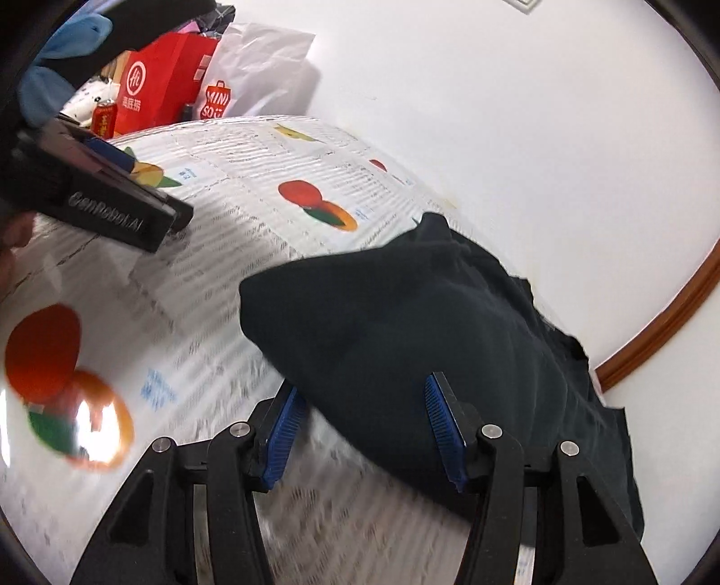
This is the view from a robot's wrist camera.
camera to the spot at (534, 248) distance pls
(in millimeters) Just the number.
495

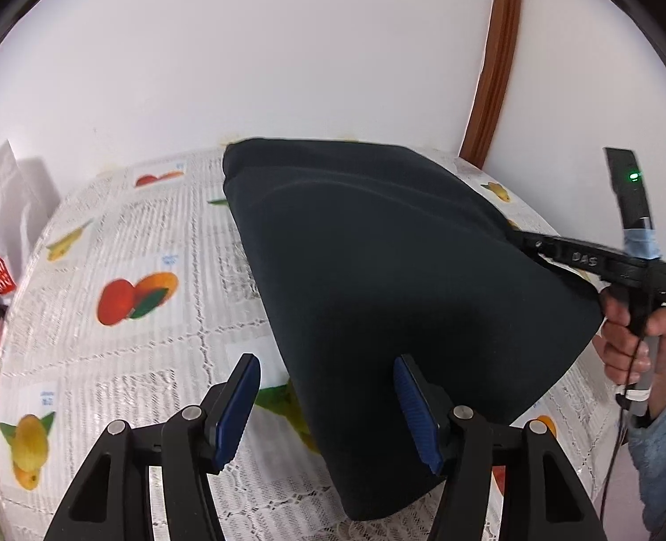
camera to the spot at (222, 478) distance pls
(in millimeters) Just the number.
103

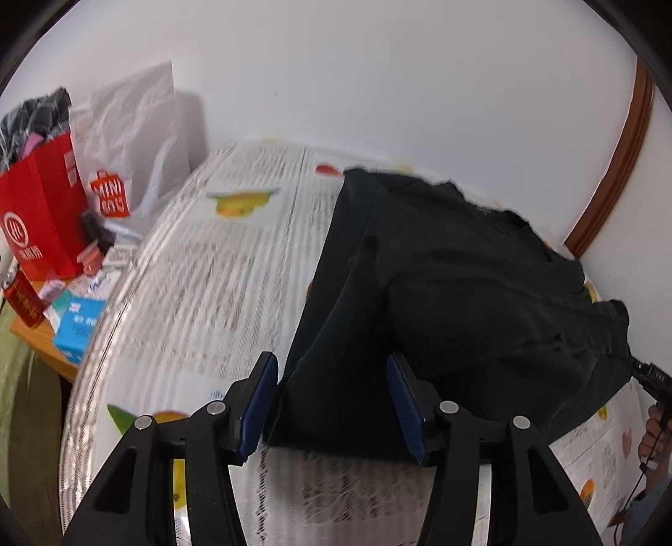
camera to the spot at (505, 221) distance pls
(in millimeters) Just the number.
363

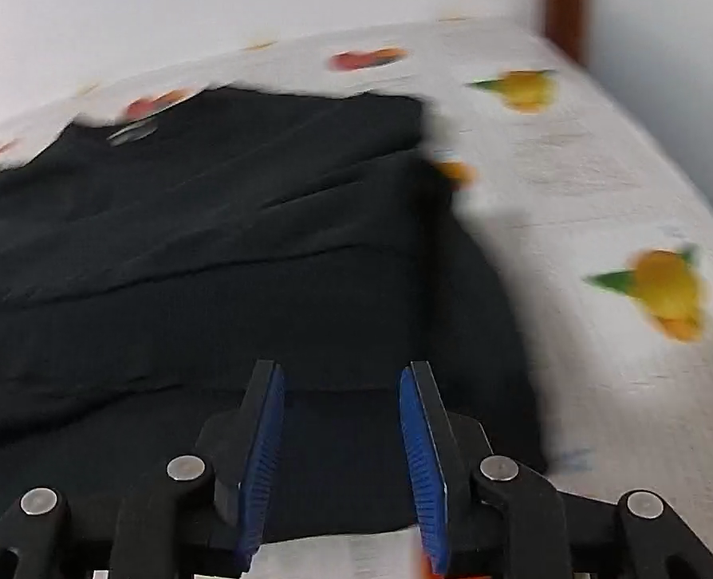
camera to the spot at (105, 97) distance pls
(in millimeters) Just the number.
525

